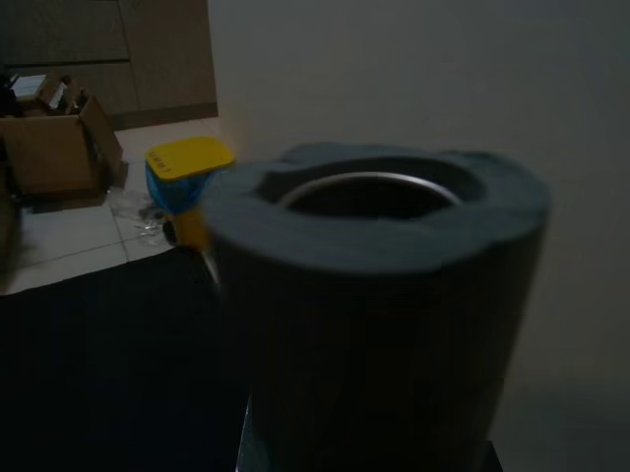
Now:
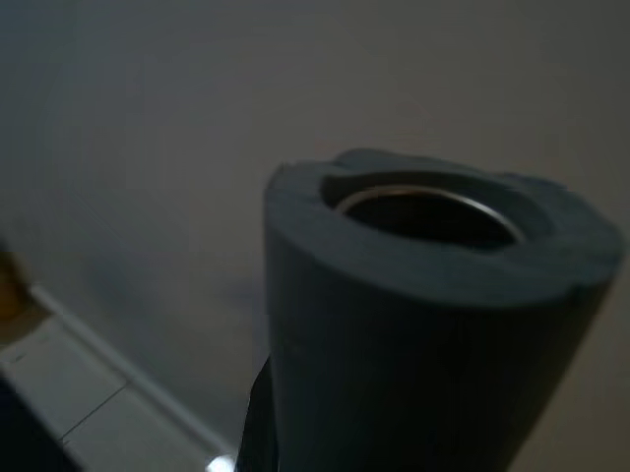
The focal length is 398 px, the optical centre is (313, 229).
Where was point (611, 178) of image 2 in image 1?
out of view
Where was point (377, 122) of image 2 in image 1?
out of view
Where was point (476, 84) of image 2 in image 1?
out of view
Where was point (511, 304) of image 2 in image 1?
on the gripper
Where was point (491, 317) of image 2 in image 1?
on the gripper
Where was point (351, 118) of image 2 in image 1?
out of view
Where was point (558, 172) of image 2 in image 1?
out of view
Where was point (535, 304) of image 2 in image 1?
on the gripper
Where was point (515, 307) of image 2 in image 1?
on the gripper
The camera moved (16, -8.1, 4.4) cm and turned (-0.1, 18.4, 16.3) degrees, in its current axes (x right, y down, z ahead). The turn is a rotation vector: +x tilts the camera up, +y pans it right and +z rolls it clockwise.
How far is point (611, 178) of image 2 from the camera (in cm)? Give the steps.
In image 1: out of view, so can't triangulate
Estimated depth ≈ 18.8 cm
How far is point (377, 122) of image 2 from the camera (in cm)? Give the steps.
In image 1: out of view, so can't triangulate
Estimated depth ≈ 24.4 cm
